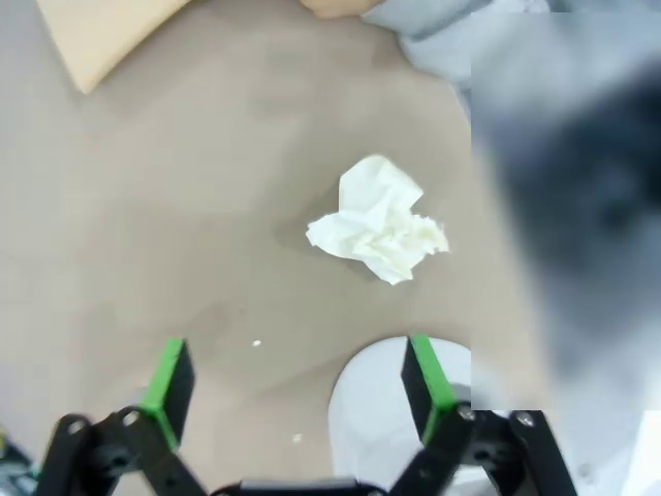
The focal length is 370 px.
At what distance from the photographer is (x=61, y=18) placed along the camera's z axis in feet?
0.588

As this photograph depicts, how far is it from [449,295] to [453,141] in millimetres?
116

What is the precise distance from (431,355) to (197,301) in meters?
0.190

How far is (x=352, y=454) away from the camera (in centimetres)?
22.3

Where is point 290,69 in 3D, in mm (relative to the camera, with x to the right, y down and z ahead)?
(-25, -117, 216)

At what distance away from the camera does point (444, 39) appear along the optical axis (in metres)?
0.196

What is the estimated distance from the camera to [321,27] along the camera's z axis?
208 mm

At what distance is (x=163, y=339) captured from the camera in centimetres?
27.1

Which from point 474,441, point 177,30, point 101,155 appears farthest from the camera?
point 101,155

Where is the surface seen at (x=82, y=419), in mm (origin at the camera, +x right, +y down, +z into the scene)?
(-71, 46, 84)

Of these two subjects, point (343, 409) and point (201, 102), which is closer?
point (201, 102)

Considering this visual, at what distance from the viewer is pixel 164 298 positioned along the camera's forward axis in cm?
25.9

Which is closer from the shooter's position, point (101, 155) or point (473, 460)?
point (473, 460)

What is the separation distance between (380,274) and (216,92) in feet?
0.539

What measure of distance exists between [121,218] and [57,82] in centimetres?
11.6

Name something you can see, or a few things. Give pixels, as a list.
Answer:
- crumpled paper wad (378, 234)

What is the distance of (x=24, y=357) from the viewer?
268 millimetres

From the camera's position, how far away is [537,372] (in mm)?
322
